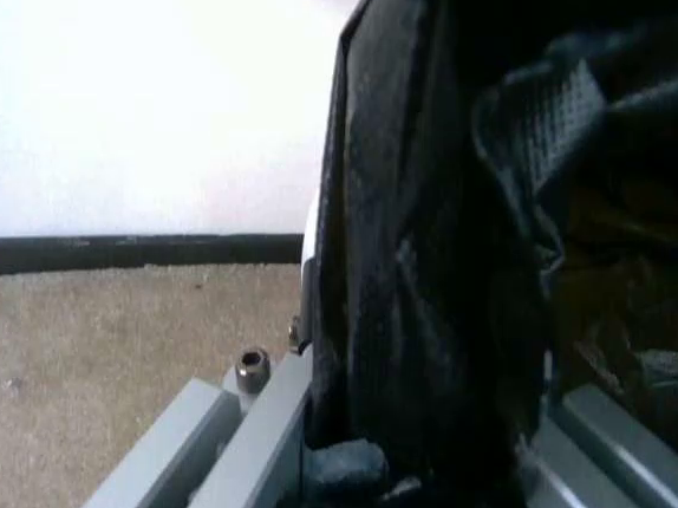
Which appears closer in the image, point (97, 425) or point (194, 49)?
point (194, 49)

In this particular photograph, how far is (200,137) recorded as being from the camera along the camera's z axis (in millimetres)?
448

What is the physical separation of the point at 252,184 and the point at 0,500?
391 millimetres

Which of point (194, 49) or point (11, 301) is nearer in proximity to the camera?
point (194, 49)

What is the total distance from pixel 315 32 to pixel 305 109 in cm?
7.6

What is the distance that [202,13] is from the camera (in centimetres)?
35.7

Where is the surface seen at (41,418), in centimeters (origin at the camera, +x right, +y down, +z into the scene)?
(-36.3, 15.1, 44.9)

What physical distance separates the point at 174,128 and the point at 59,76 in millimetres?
114

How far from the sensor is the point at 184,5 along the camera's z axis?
0.349 metres

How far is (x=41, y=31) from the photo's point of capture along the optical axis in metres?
0.335

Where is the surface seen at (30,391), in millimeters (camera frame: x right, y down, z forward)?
(-386, 129, 459)

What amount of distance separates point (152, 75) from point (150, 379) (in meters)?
0.297

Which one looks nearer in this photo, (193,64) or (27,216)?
(193,64)

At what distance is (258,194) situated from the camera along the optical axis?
0.528m

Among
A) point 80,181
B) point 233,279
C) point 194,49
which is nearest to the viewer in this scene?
point 194,49

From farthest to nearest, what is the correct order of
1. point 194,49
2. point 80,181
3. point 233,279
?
point 233,279 > point 80,181 > point 194,49

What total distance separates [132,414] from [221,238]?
21.3 cm

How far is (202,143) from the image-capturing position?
1.489 ft

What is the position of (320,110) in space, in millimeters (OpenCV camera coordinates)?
(-22, -129, 458)

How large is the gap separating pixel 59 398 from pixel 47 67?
301mm

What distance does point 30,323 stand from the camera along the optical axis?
19.42 inches

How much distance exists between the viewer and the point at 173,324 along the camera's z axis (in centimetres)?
54.4

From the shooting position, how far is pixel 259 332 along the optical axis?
22.54 inches
